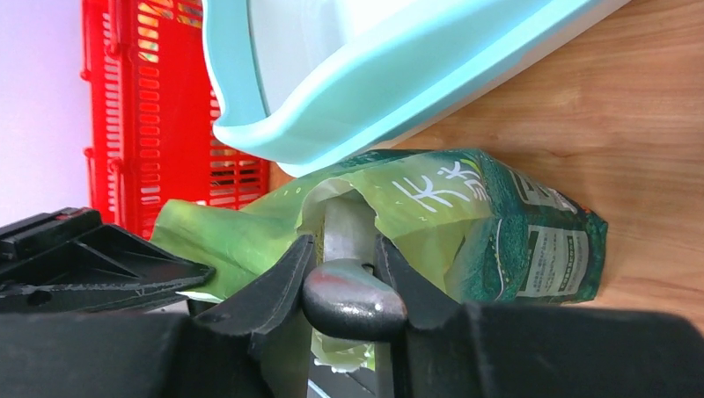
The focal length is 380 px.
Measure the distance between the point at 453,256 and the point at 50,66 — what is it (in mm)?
860

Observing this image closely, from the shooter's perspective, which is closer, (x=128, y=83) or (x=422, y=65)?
(x=422, y=65)

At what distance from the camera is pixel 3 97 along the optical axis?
0.660 m

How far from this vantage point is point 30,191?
704 mm

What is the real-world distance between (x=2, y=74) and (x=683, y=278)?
3.213 feet

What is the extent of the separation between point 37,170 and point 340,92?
73.3 cm

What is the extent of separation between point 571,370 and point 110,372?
0.124ft

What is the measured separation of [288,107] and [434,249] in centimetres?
19.1

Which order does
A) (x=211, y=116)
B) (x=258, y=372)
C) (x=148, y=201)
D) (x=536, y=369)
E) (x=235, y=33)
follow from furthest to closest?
(x=211, y=116) > (x=148, y=201) > (x=235, y=33) > (x=258, y=372) > (x=536, y=369)

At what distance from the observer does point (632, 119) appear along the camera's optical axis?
0.267 m

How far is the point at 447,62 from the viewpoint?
10.26 inches

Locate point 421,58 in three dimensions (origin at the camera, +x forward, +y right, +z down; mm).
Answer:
(258, 47, -96)

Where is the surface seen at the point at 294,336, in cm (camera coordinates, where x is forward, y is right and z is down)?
(8.8, -1.4, 3.2)

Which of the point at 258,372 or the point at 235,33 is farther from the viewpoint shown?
the point at 235,33

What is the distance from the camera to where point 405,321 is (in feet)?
0.223

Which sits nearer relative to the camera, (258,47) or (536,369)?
(536,369)

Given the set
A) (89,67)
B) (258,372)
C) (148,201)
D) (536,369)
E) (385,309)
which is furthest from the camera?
(89,67)

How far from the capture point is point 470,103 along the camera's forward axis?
1.147 ft

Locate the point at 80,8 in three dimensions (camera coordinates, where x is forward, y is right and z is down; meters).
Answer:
(0.715, -0.531, -0.374)

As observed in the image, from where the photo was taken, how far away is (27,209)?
2.312 ft

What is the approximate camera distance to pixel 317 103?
294 mm

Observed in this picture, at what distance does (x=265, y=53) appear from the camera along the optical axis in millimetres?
491

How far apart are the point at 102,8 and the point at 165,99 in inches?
13.18
